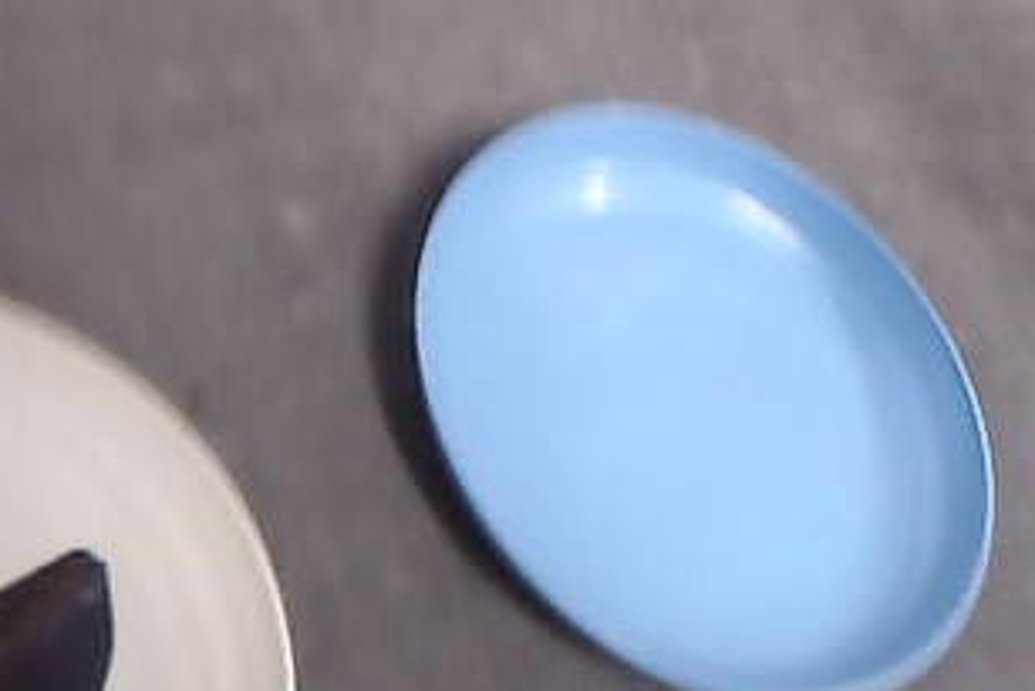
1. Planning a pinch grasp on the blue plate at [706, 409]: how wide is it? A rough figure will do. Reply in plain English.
About 195 millimetres across.
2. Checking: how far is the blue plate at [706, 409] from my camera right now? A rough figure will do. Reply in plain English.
It's about 471 millimetres away.
